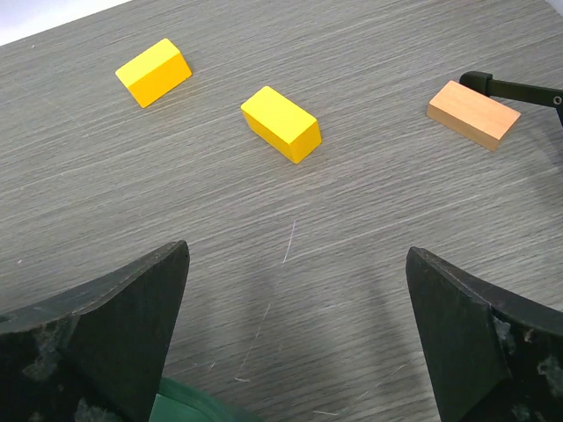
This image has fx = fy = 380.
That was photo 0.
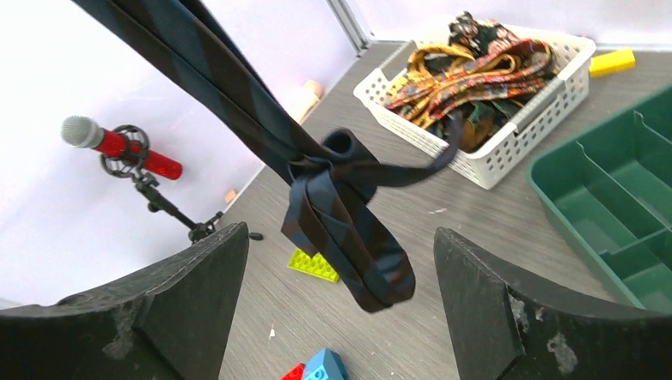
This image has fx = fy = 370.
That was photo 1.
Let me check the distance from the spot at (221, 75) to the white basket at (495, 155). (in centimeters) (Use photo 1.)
37.8 centimeters
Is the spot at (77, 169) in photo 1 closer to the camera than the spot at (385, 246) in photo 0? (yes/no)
no
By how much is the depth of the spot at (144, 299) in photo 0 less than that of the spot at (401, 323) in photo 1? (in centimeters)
32.9 centimeters
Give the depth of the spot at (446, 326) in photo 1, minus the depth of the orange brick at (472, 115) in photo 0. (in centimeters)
18.0 centimeters
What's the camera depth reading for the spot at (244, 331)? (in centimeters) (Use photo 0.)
21.6 centimeters
